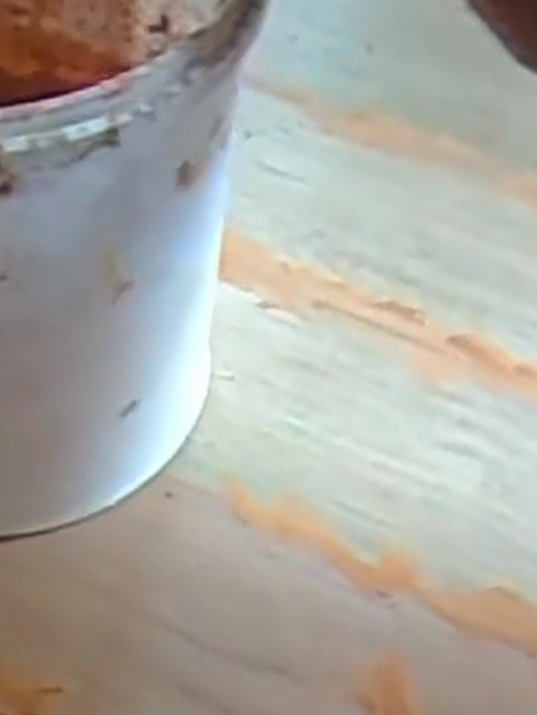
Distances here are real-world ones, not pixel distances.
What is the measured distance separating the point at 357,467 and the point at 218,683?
108 millimetres

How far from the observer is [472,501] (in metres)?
0.480

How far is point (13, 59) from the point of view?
0.488m

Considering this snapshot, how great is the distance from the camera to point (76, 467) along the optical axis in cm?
42.0

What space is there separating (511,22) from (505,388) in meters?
0.235

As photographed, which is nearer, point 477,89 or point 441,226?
point 441,226

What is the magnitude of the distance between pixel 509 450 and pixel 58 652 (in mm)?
199

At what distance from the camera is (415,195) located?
0.584 m

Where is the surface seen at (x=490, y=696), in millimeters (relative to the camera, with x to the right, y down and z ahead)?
(79, 121, 431)

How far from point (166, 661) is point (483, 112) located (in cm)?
33.7

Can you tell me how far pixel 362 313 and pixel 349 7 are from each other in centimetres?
17.6

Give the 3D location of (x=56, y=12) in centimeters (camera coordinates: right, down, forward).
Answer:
(-8.0, -12.9, 46.7)

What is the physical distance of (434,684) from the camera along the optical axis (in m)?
0.431

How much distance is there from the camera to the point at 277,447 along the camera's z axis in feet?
1.594

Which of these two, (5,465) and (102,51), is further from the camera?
(102,51)

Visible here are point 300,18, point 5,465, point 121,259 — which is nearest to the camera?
point 121,259

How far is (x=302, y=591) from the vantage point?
44.7 centimetres

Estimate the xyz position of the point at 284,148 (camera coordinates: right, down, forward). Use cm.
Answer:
(0.6, -9.6, 58.3)

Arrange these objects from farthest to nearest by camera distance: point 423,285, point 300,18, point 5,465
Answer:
point 300,18
point 423,285
point 5,465

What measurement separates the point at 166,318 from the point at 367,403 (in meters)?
0.128

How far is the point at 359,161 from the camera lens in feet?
1.947

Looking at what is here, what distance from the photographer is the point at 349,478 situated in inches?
18.84

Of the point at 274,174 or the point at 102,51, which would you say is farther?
the point at 274,174
